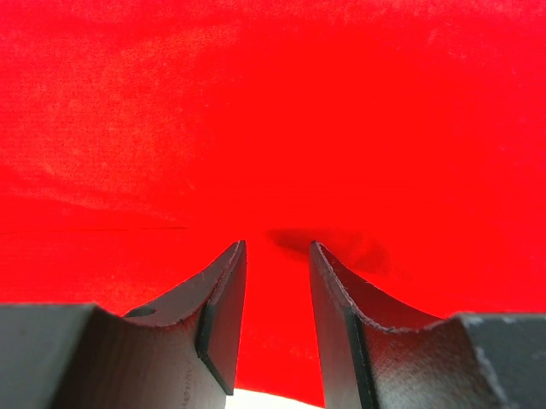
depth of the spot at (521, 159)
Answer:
5.5 inches
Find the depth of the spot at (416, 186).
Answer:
6.0 inches
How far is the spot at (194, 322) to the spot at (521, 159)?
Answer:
5.8 inches
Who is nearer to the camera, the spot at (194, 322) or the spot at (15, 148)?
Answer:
The spot at (194, 322)
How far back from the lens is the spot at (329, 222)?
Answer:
6.6 inches
